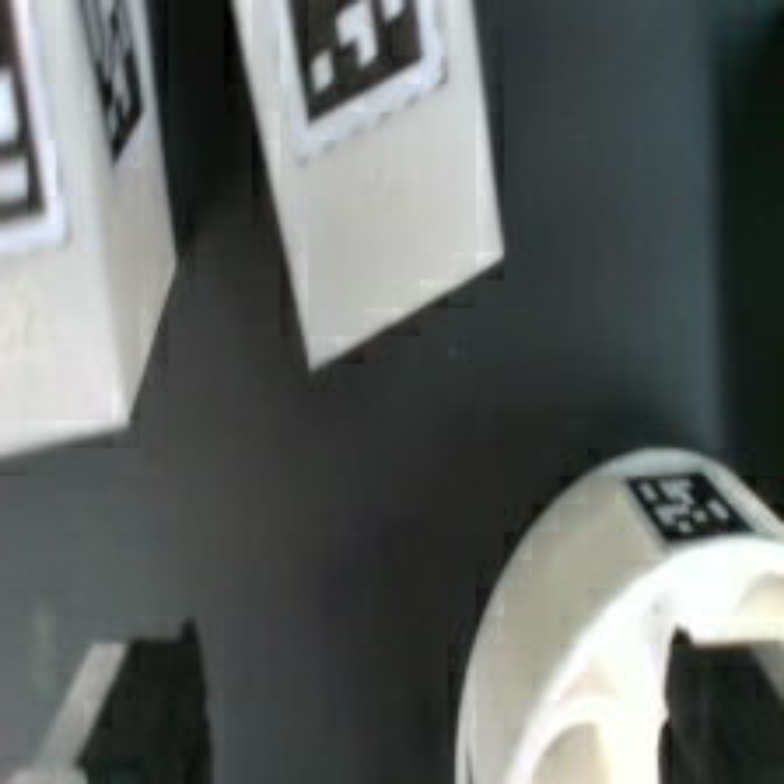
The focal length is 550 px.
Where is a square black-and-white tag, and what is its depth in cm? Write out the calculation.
Pixel: (348, 68)
Endpoints: (287, 79), (441, 66)
Apparent size = √((441 − 287)² + (79 − 66)²) = 155 px
True size ≈ 2.5 cm
Distance from the camera = focal length × true size / apparent size = 550 × 2.5 / 155 = 8.9 cm
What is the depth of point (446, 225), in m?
0.09
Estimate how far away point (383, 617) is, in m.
0.14
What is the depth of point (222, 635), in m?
0.14
